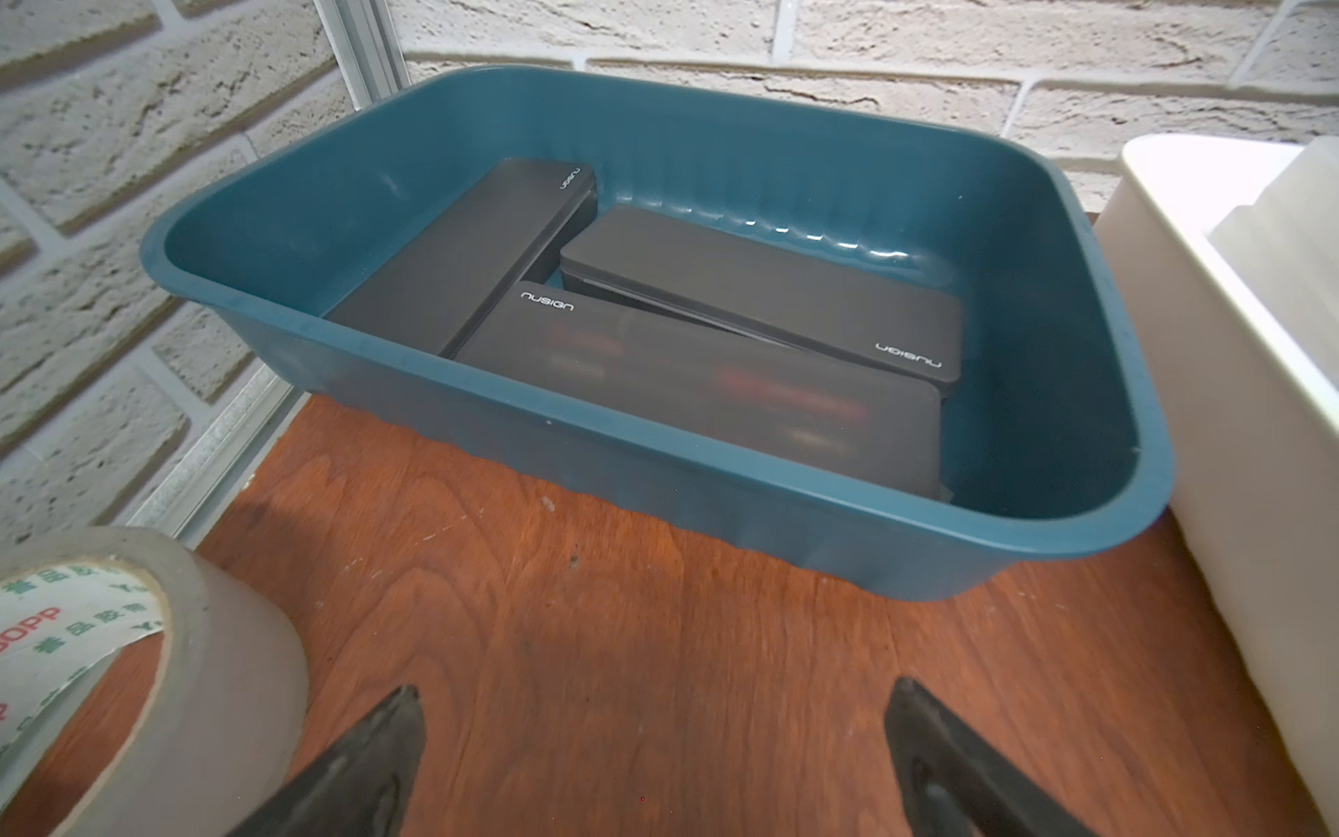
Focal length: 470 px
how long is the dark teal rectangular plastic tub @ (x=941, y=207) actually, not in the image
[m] 0.352 metres
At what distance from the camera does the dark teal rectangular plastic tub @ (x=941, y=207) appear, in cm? 26.9 centimetres
